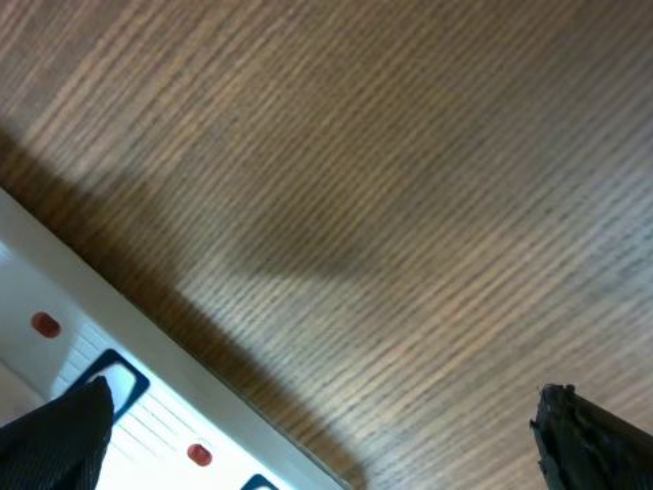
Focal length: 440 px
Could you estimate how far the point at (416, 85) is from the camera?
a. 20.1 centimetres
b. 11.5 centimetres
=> b
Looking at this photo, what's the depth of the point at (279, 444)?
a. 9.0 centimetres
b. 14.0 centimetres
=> b
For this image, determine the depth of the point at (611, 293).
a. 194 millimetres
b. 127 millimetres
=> b
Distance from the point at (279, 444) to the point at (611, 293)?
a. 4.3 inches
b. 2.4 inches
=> a
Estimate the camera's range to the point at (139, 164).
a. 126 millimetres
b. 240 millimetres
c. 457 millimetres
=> a
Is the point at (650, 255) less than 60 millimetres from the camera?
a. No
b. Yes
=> a
